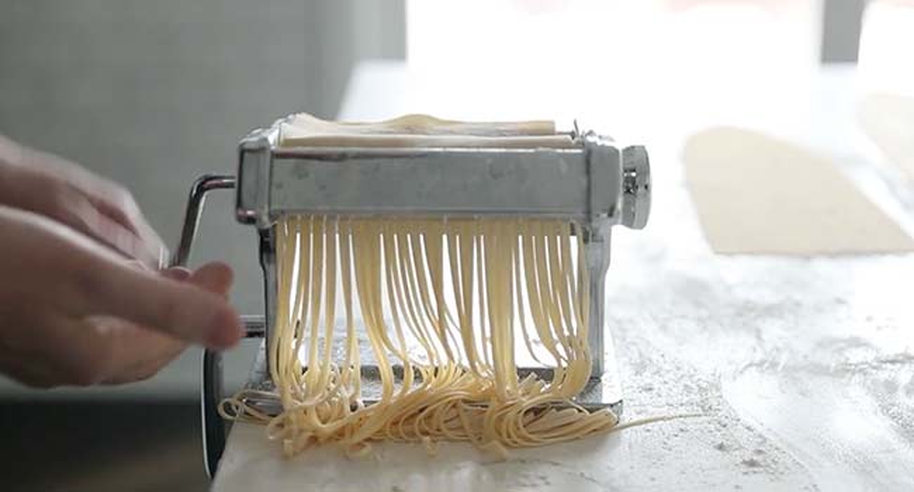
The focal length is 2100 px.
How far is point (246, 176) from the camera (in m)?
1.021
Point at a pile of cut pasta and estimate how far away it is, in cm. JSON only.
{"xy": [426, 333], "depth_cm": 107.3}
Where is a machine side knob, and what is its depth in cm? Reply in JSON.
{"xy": [636, 187], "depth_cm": 104.9}
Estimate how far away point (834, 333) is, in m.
1.225
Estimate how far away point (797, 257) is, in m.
1.376
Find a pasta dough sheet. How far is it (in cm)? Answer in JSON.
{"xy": [418, 134], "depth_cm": 107.8}
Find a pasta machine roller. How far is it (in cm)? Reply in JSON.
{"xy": [412, 193], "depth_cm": 102.3}
